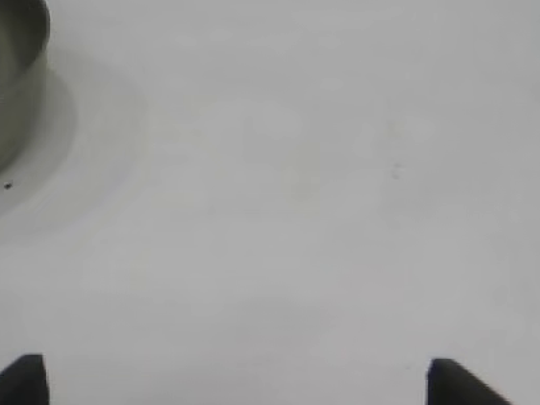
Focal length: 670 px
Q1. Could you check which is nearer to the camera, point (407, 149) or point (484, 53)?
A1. point (407, 149)

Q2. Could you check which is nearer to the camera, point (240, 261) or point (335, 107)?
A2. point (240, 261)

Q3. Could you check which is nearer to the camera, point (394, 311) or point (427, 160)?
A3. point (394, 311)

